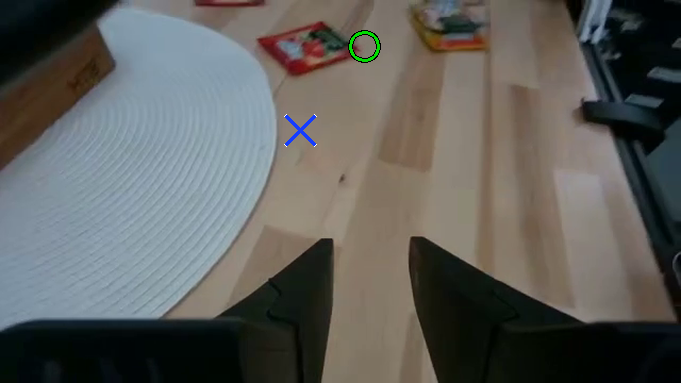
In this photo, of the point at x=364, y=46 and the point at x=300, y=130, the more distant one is the point at x=364, y=46.
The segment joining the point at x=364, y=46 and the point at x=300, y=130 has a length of 13.8 cm.
